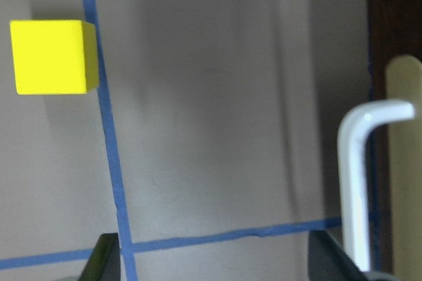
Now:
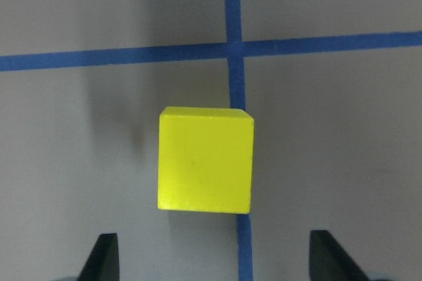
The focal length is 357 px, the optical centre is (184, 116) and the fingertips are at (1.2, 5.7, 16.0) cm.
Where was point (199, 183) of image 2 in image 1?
[44, 73]
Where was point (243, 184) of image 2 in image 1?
[77, 71]
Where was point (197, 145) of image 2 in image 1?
[39, 44]
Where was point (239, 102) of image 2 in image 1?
[93, 19]
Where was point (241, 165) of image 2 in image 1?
[74, 57]
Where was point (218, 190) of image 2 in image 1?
[59, 77]
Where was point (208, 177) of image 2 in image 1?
[50, 67]
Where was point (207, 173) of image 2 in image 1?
[49, 64]
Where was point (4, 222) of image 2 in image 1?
out of view
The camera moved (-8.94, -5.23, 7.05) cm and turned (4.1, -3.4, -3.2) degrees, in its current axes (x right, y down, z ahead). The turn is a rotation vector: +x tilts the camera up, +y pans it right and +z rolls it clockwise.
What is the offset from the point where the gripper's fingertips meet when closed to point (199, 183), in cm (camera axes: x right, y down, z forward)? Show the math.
Same point in image 1: (44, 73)
Lens distortion: small
Without the rotation = (44, 73) rotated by (-4.1, 3.4, 3.2) degrees = (71, 92)
Parallax in x = 71 - 199 = -128 px
Pixels from centre = 71 - 184 = -113 px
Depth = (focal length * move right - pixels from centre * move ahead) / parallax = (357 * (-8.94) - (-113) * 7.05) / (-128) = (-3191.58 - (-796.65)) / (-128) = -2394.93 / (-128) = 18.7 cm
Right of the camera = (x - centre x) * depth / focal length = (199 - 184) * 18.7 / 357 = 0.8 cm
Down from the camera = (y - centre y) * depth / focal length = (183 - 116) * 18.7 / 357 = 3.5 cm
Offset = (right, down, depth) - fingertips = (0.8, 3.5, 18.7) - (1.2, 5.7, 16.0) = (-0.4, -2.2, 2.7) cm
Is that point where the fingertips would close? no
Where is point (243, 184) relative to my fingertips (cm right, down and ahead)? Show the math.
Same point in image 1: (77, 71)
Lens distortion: small
Without the rotation = (77, 71) rotated by (-4.1, 3.4, 3.2) degrees = (102, 92)
Parallax in x = 102 - 243 = -141 px
Pixels from centre = 102 - 184 = -82 px
Depth = (focal length * move right - pixels from centre * move ahead) / parallax = (357 * (-8.94) - (-82) * 7.05) / (-141) = (-3191.58 - (-578.1)) / (-141) = -2613.48 / (-141) = 18.5 cm
Right of the camera = (x - centre x) * depth / focal length = (243 - 184) * 18.5 / 357 = 3.1 cm
Down from the camera = (y - centre y) * depth / focal length = (184 - 116) * 18.5 / 357 = 3.5 cm
Offset = (right, down, depth) - fingertips = (3.1, 3.5, 18.5) - (1.2, 5.7, 16.0) = (1.9, -2.2, 2.5) cm
Is that point where the fingertips would close? no
